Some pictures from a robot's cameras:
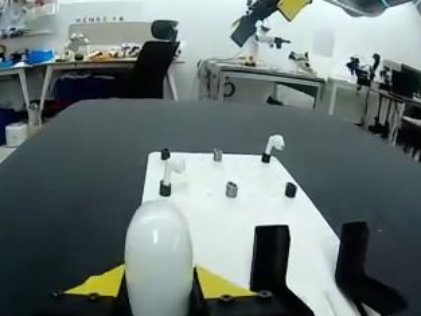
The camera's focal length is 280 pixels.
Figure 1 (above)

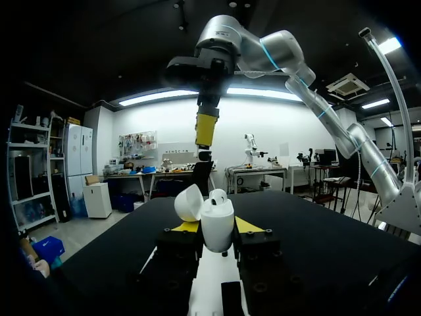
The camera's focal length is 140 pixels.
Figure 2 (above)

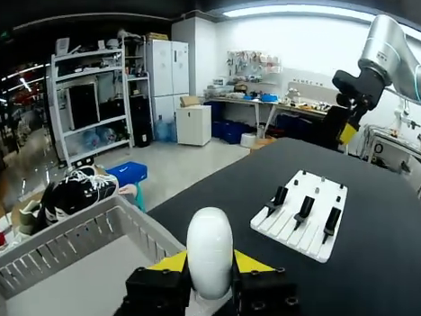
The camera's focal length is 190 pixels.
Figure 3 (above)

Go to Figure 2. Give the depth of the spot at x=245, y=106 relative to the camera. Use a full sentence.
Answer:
The spot at x=245, y=106 appears at a camera distance of 317.8 centimeters.
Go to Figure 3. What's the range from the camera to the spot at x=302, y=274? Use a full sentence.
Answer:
Measured from the camera, the spot at x=302, y=274 is 21.9 centimeters away.
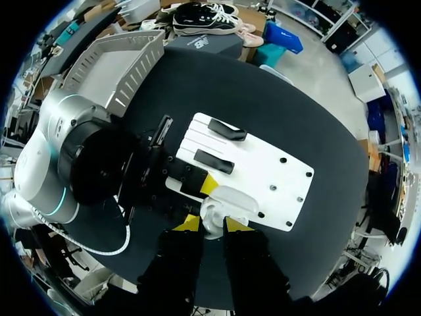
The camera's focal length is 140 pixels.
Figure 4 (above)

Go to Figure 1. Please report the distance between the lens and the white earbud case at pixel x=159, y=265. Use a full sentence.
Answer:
The distance between the lens and the white earbud case at pixel x=159, y=265 is 8.5 centimeters.
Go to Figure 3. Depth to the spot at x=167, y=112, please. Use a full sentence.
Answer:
Seen from the camera, the spot at x=167, y=112 lies at a depth of 338.8 centimeters.
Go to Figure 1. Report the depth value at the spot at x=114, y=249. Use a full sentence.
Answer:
In camera coordinates, the spot at x=114, y=249 has a depth of 18.7 centimeters.
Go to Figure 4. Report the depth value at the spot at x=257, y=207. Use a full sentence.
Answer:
Seen from the camera, the spot at x=257, y=207 lies at a depth of 12.0 centimeters.
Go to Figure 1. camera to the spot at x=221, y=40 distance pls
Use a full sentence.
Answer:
Measured from the camera, the spot at x=221, y=40 is 291.1 centimeters away.
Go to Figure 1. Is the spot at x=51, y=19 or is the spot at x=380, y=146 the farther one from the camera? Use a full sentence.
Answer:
Of the spot at x=51, y=19 and the spot at x=380, y=146, the more distant from the viewpoint is the spot at x=51, y=19.
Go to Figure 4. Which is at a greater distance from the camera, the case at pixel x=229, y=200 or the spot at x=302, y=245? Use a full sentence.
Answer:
Of the two, the case at pixel x=229, y=200 and the spot at x=302, y=245, the farther is the spot at x=302, y=245.
